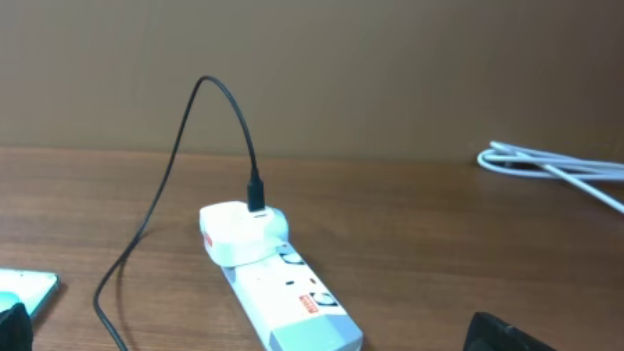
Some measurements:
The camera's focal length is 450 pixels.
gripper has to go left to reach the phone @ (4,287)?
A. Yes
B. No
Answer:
A
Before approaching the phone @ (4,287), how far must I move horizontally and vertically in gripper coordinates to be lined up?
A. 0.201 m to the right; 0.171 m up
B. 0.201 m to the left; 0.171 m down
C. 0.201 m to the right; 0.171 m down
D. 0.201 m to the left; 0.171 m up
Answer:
B
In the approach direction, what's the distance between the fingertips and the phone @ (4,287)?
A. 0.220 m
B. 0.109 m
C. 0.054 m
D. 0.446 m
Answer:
A
